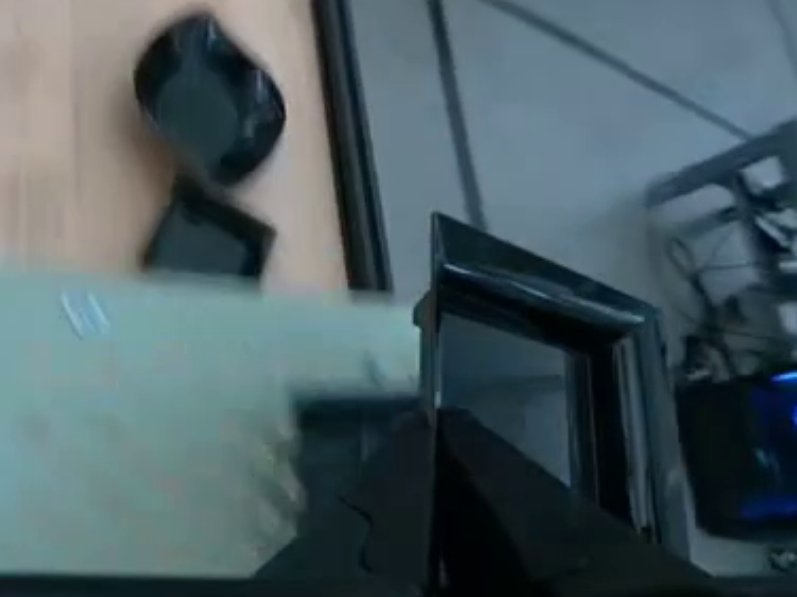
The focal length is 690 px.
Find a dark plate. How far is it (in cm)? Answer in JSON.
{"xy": [208, 96], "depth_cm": 36.9}
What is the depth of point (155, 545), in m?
0.158
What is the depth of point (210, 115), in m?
0.368
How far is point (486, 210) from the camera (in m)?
1.971
